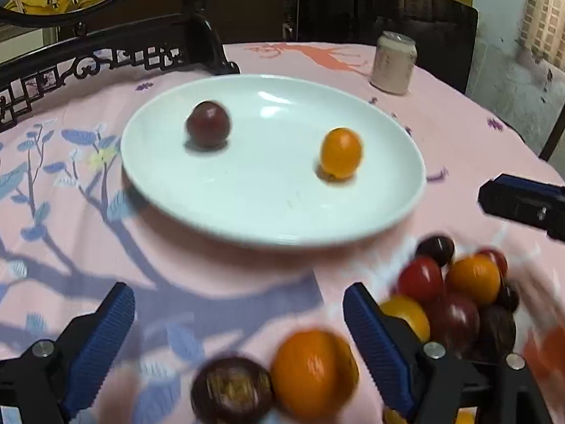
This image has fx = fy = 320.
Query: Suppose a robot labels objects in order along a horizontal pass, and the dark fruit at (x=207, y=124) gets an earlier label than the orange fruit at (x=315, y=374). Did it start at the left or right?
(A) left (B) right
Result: (A) left
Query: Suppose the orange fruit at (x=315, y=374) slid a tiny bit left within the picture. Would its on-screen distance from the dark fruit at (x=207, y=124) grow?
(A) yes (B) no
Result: (B) no
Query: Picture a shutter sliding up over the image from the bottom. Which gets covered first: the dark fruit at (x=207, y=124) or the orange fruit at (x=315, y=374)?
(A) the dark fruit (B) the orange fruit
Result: (B) the orange fruit
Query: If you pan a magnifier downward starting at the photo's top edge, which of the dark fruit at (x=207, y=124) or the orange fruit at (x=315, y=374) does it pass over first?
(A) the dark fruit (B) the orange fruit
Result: (A) the dark fruit
